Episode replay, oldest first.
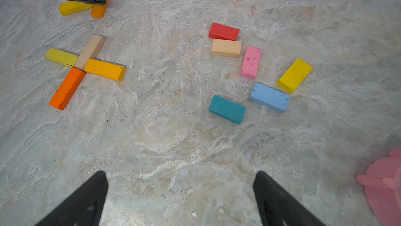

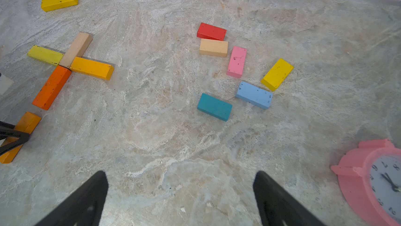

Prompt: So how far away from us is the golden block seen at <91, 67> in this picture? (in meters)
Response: In this image, the depth of the golden block seen at <91, 67> is roughly 0.34 meters.

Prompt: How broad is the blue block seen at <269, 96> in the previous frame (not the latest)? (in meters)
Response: The blue block seen at <269, 96> in the previous frame (not the latest) has a width of 0.03 meters.

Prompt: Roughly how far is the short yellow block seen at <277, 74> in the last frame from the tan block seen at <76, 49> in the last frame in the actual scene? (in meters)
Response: Measured in 3D, the distance from the short yellow block seen at <277, 74> in the last frame to the tan block seen at <76, 49> in the last frame is 0.44 meters.

